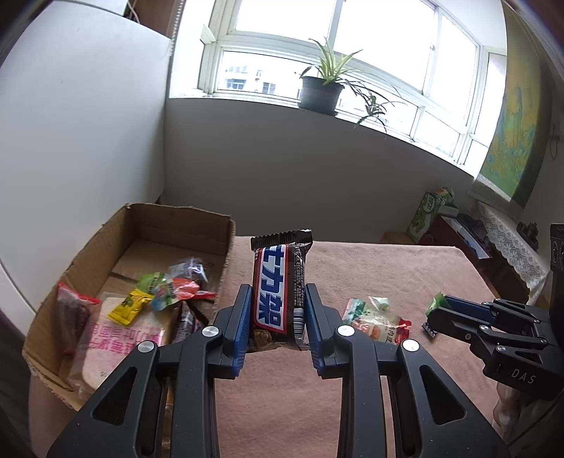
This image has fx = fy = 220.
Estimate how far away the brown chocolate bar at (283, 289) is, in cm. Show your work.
True span ≈ 2.5 cm
Edges: (253, 289), (303, 290)
Apparent span = sqrt((303 - 253)^2 + (290 - 289)^2) = 50 px
Distance = focal length * true span / apparent span = 220 * 2.5 / 50 = 11.0 cm
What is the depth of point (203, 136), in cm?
60.1
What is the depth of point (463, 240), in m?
0.628
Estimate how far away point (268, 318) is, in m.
0.097
